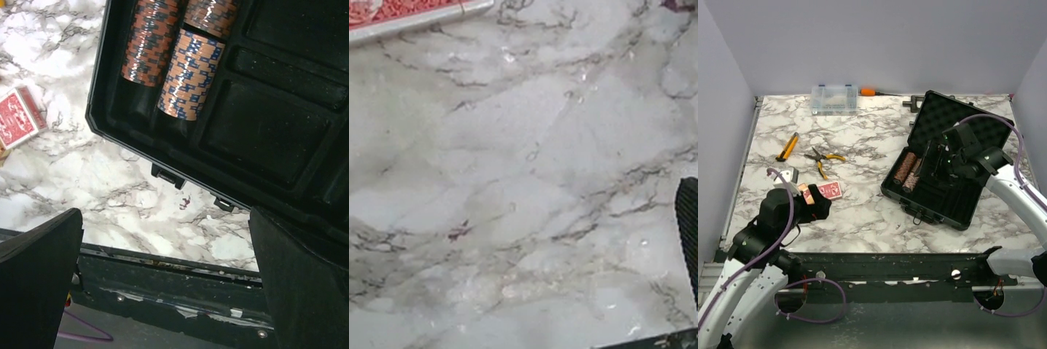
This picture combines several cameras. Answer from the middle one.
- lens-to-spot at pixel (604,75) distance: 0.346 m
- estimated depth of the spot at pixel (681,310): 0.367 m
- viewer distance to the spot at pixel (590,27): 0.343 m
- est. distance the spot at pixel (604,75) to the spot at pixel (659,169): 0.070 m
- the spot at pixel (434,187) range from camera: 0.308 m
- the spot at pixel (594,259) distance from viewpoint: 0.344 m
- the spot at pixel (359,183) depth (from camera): 0.294 m
